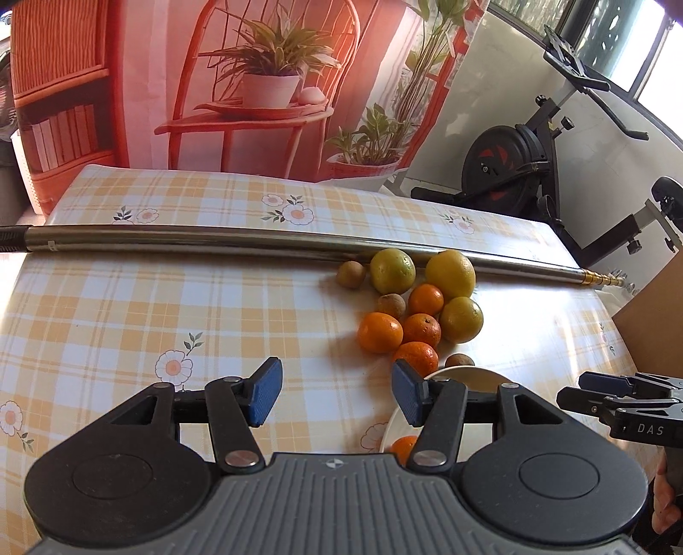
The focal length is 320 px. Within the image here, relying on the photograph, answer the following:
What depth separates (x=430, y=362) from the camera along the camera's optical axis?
25.4 centimetres

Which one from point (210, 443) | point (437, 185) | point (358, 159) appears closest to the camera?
point (210, 443)

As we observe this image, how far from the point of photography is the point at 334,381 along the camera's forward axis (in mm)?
256

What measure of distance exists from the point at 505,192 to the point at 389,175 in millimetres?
503

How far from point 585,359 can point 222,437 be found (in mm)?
500

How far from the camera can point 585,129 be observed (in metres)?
0.936

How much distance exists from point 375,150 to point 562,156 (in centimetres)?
91.8

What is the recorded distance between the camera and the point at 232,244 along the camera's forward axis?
0.292 meters

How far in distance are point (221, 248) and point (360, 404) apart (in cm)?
19.1

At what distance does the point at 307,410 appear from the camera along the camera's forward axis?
0.767ft

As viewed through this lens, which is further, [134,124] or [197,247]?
[134,124]

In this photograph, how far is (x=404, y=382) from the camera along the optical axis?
0.364ft

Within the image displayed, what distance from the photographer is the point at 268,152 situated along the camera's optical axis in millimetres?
726

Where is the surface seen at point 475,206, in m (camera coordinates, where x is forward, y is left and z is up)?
(1.299, -0.630, 0.370)

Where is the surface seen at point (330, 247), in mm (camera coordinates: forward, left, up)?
(320, 5, 42)

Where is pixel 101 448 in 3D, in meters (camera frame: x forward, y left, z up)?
(0.051, 0.053, -0.036)

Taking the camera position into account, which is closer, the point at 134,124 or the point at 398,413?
the point at 398,413

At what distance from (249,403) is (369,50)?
844 mm

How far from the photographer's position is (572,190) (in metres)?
1.069

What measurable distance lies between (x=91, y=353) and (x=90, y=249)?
11.6 centimetres

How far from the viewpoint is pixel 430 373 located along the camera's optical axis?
9.99 inches

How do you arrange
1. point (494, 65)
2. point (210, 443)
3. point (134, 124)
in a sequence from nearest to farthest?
1. point (210, 443)
2. point (134, 124)
3. point (494, 65)

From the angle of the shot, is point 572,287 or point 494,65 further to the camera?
point 494,65
